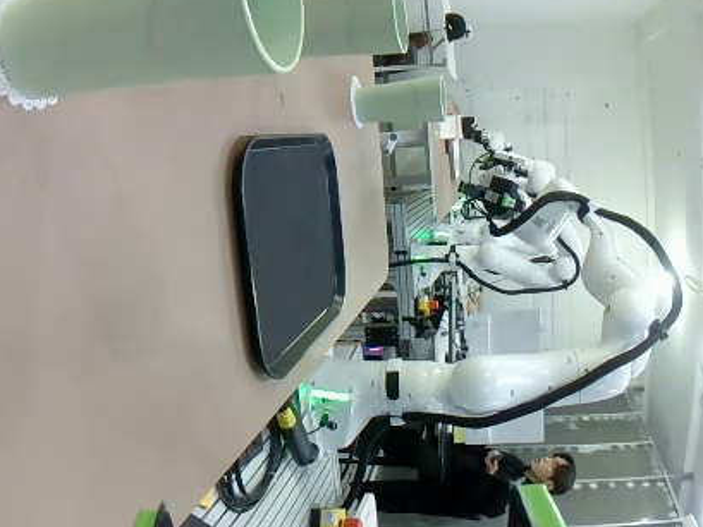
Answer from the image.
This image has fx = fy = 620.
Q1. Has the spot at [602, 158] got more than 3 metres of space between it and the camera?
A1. yes

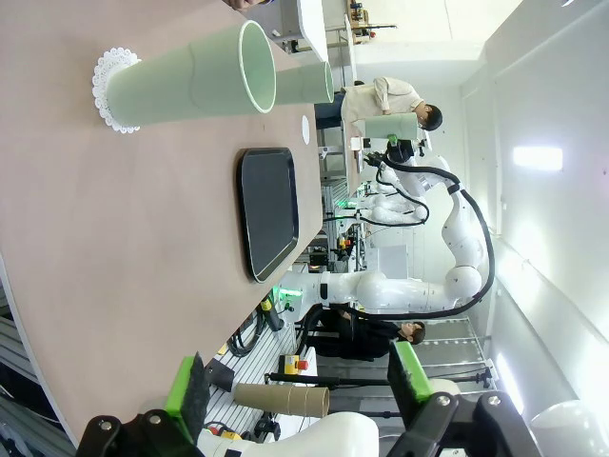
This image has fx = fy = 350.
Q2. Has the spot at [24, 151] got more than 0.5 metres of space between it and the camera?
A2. no

